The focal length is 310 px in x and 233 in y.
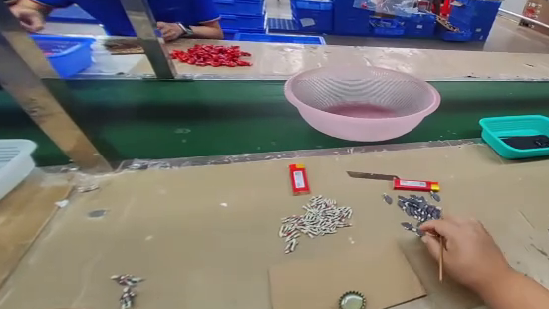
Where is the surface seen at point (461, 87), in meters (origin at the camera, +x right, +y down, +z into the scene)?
(0.580, -0.293, 0.872)

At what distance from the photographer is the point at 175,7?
4.225 ft

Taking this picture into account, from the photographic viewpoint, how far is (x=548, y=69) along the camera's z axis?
38.10 inches

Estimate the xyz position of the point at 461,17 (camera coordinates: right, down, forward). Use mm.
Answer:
(2169, -2273, 3215)

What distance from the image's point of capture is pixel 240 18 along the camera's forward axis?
201.4 cm

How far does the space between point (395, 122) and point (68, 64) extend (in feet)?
2.79

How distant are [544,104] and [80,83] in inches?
50.66

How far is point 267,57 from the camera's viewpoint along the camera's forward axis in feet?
3.60

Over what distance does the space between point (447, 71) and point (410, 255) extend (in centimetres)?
88.9

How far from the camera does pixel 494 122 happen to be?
581 millimetres

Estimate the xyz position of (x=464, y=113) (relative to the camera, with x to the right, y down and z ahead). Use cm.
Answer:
(50.2, -14.9, 74.4)

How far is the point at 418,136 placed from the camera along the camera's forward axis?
658 millimetres

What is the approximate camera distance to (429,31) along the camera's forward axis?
10.023 feet

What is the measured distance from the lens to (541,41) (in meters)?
3.72

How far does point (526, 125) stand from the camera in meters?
0.57
